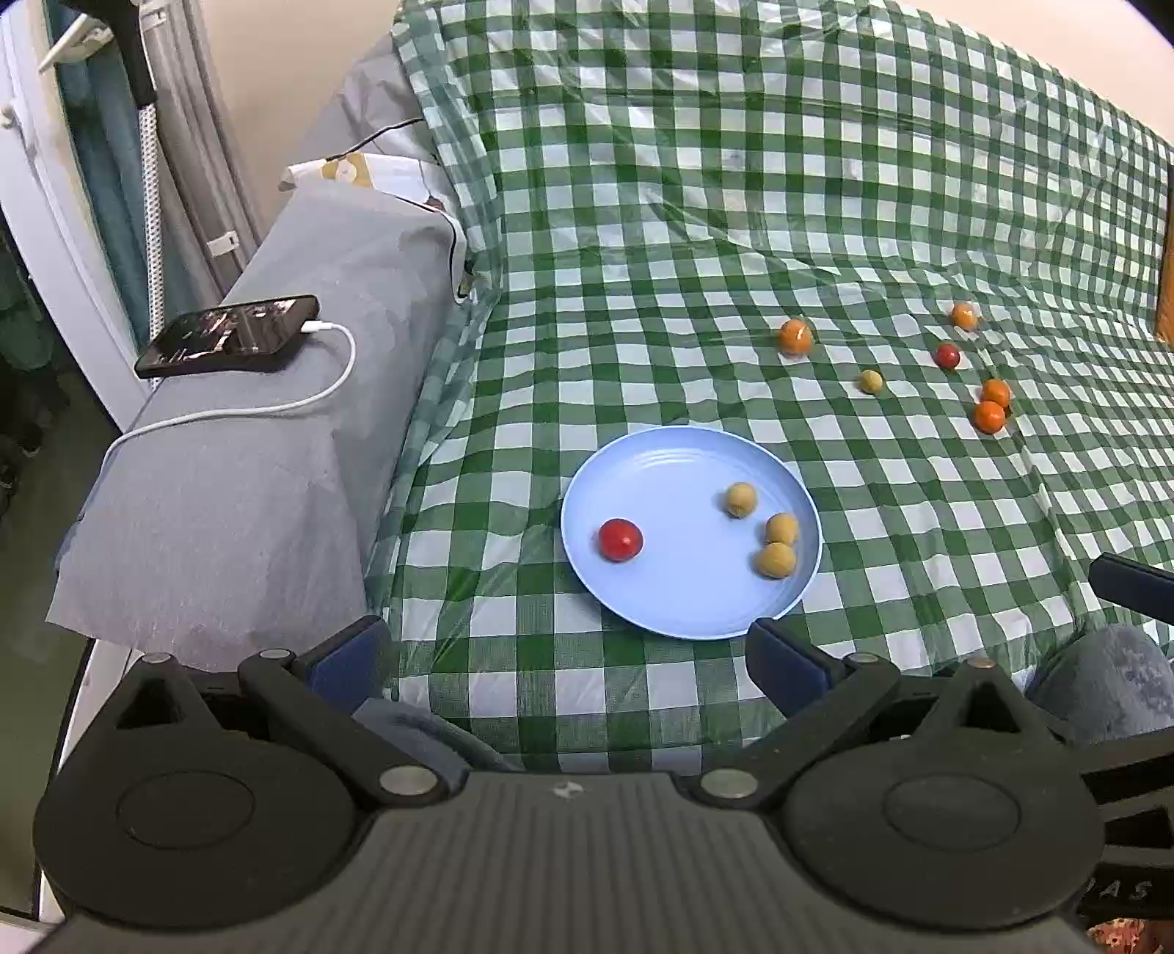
[request] If the camera may only move in a straight line, which of the phone seen at 227,336 or the small red fruit seen at 946,357 is the shorter trip to bump?
[reply] The phone
[request] If you guide a person facing the camera toward the phone seen at 227,336 by clock directions, with 12 straight ahead, is it closer to 3 o'clock or 9 o'clock?
[reply] 3 o'clock
[request] Does dragging the small red fruit seen at 946,357 rightward take it away from the middle of the image?
[reply] Yes
[request] Which side of the image, left or right, is farther from the orange fruit seen at 795,336?
[reply] Left
[request] In image terms, which way, left or right, should the gripper shift to go from the small yellow fruit seen at 871,381 over to the phone seen at 227,336?
[reply] Left
